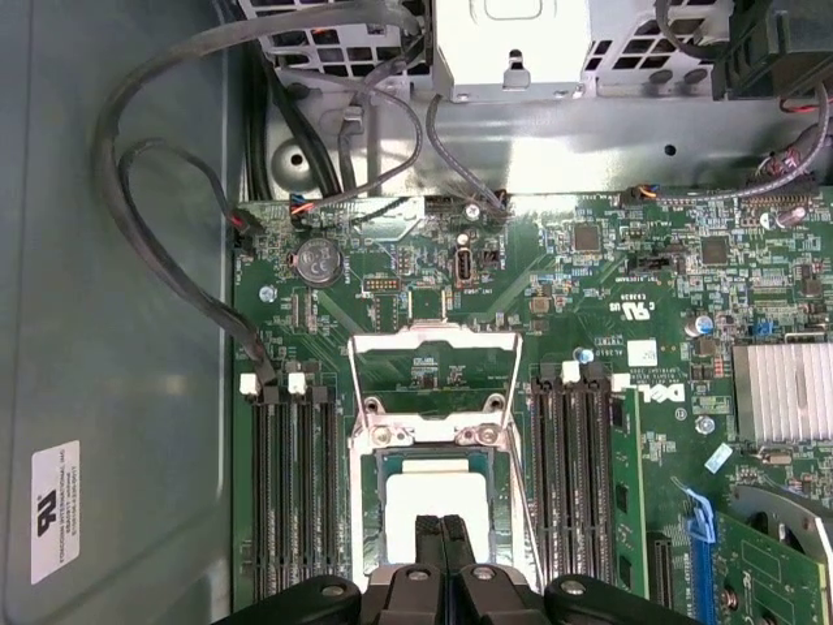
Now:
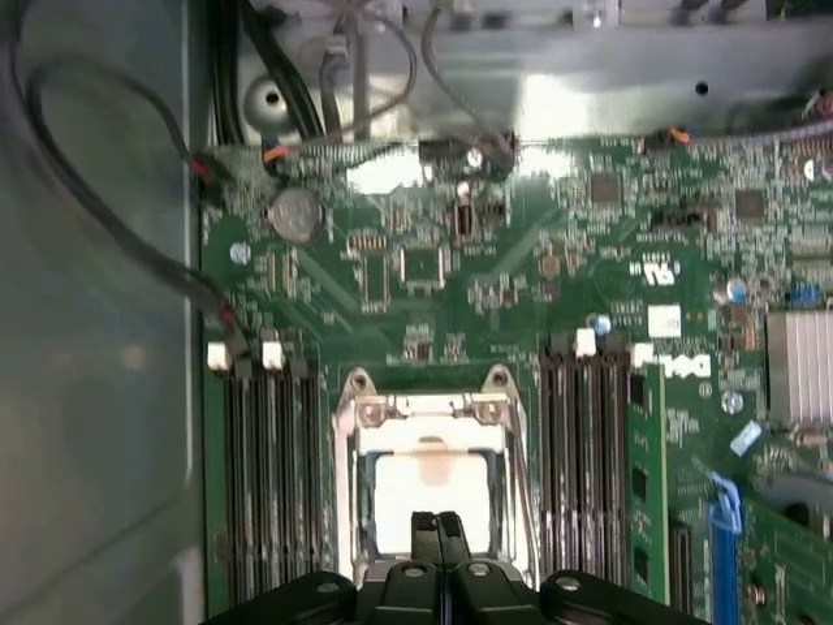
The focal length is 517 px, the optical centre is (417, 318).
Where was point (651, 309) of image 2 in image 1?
[630, 342]
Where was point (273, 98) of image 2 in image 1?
[298, 159]
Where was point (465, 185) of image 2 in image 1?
[464, 235]
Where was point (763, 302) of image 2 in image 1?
[729, 336]
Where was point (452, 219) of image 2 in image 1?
[453, 264]
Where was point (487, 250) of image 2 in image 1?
[484, 291]
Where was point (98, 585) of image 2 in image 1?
[149, 579]
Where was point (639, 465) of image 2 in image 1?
[622, 482]
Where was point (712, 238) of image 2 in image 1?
[682, 280]
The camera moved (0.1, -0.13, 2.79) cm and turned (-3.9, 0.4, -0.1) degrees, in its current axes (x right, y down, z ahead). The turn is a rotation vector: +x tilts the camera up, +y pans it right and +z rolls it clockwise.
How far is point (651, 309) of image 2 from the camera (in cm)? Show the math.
Same point in image 1: (630, 342)
Lens distortion: small
Without the rotation = (630, 342) rotated by (3.9, -0.4, 0.1) degrees = (626, 307)
Disparity in x = 626 - 651 = -25 px
Pixels from centre = 626 - 417 = 209 px
Depth = (focal length * move right - pixels from centre * move ahead) / disparity = (517 * 0.1 - 209 * 2.79) / (-25) = (51.7 - 583.11) / (-25) = -531.41 / (-25) = 21.3 cm
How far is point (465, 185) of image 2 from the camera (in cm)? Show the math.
Same point in image 1: (464, 235)
Lens distortion: small
Without the rotation = (464, 235) rotated by (3.9, -0.4, 0.1) degrees = (461, 199)
Disparity in y = 199 - 185 = 14 px
Pixels from centre = 199 - 318 = -119 px
Depth = (focal length * move down - pixels from centre * move ahead) / disparity = (517 * (-0.13) - (-119) * 2.79) / 14 = (-67.21 - (-332.01)) / 14 = 264.8 / 14 = 18.9 cm
